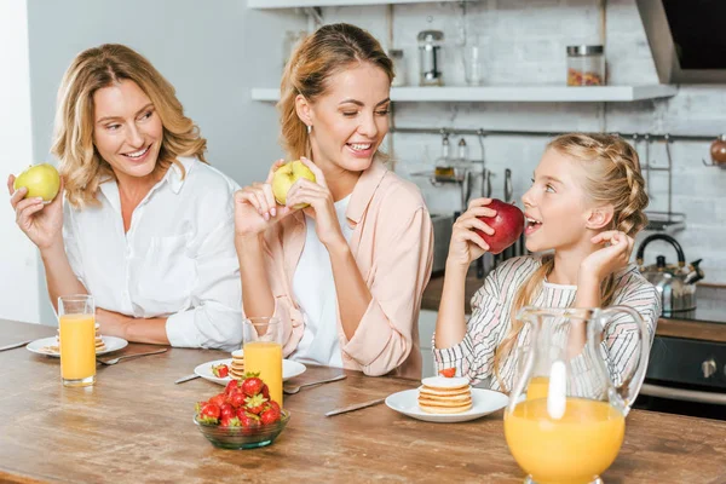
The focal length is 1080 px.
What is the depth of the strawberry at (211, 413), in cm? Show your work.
Opposite edges: (198, 412), (220, 412)
True size ≈ 3.6 cm
Size in pixels = 220 - 198 = 22 px
Distance from the camera = focal length × true size / size in pixels = 1080 × 3.6 / 22 = 176.7 cm
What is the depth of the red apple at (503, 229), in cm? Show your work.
Opposite edges: (516, 206), (487, 251)
True size ≈ 11.6 cm
Size in pixels = √((516 - 487)² + (251 - 206)²) = 54 px
Distance from the camera = focal length × true size / size in pixels = 1080 × 11.6 / 54 = 232.0 cm
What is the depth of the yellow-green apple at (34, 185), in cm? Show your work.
Opposite edges: (13, 183), (60, 183)
True size ≈ 11.9 cm
Size in pixels = 60 - 13 = 47 px
Distance from the camera = focal length × true size / size in pixels = 1080 × 11.9 / 47 = 273.4 cm
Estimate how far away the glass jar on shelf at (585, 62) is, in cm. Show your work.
Opposite edges: (585, 44), (585, 86)
True size ≈ 14.2 cm
Size in pixels = 86 - 44 = 42 px
Distance from the camera = focal length × true size / size in pixels = 1080 × 14.2 / 42 = 365.1 cm
